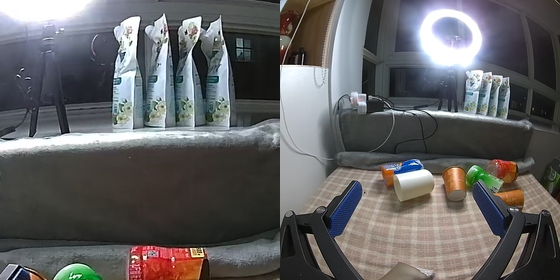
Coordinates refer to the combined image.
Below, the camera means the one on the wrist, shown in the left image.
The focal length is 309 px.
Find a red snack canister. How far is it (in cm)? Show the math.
Position in the image: (167, 278)
Edge pixels: (126, 279), (210, 279)
Size in pixels = 210 − 126 = 84 px
Physical size ≈ 9.5 cm
Depth = focal length × physical size ÷ size in pixels = 309 × 9.5 ÷ 84 = 34.9 cm
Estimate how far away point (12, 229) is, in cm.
45.2
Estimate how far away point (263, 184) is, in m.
0.461
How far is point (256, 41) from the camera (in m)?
1.159
